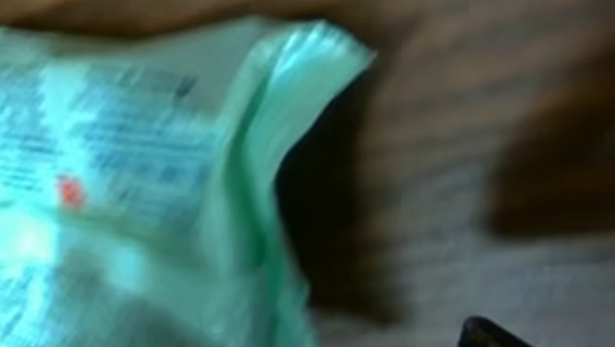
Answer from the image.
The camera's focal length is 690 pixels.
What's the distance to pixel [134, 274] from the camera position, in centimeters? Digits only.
12.1
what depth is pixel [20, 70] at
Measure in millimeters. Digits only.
112
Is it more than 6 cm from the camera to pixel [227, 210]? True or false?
true
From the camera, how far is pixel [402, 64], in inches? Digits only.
4.2
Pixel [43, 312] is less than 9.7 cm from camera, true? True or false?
false
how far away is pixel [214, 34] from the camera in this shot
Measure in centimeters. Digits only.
10.7
